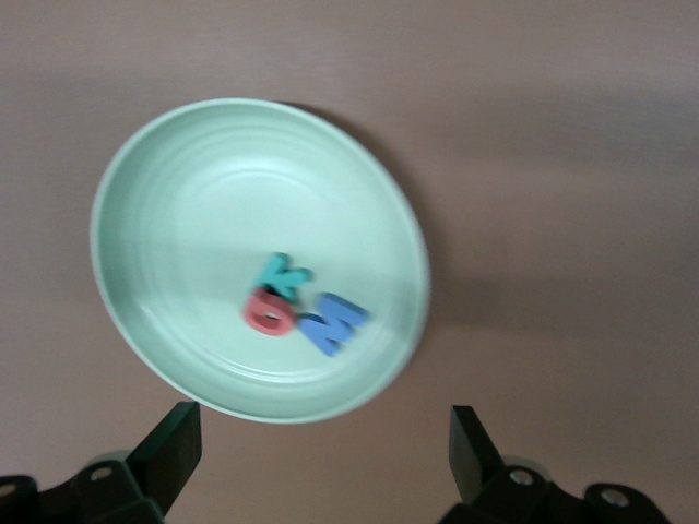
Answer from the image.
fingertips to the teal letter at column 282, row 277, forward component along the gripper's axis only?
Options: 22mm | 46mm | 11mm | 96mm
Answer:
96mm
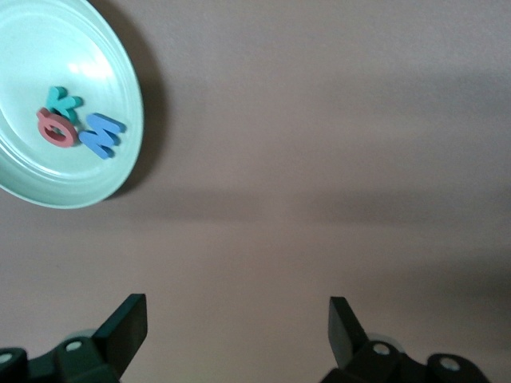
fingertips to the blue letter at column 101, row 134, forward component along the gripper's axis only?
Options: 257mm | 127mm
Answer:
127mm
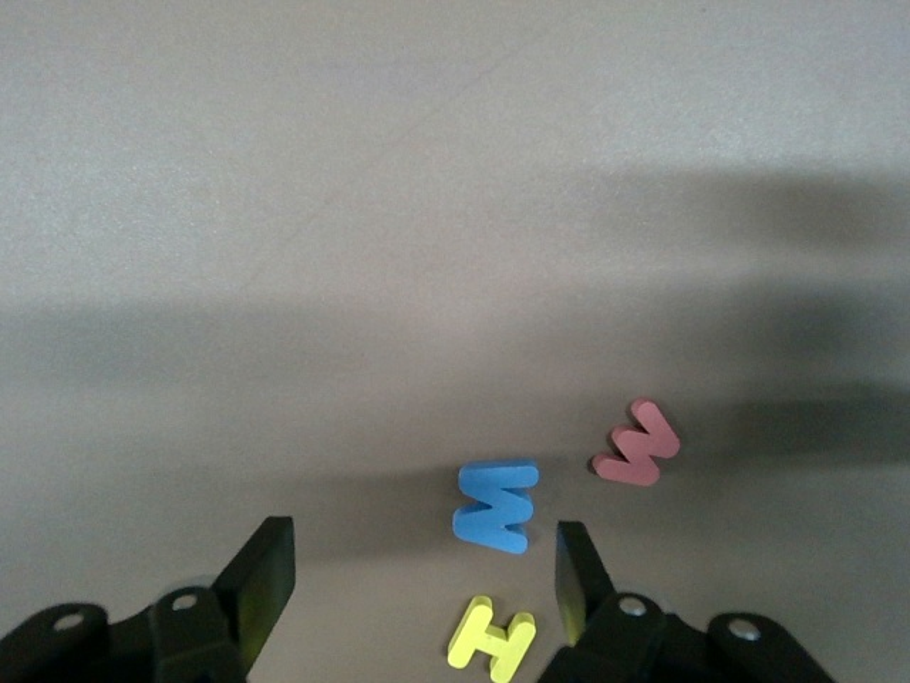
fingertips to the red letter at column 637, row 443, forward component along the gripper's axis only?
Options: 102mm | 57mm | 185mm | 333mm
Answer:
57mm
